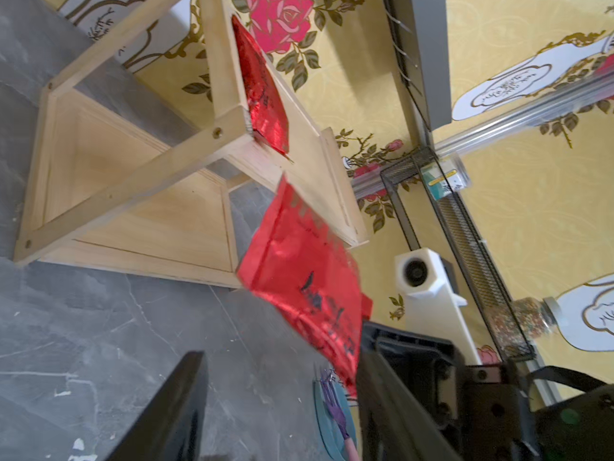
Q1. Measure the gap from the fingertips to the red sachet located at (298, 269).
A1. Approx. 4.8 cm

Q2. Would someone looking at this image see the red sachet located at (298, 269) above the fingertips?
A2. Yes

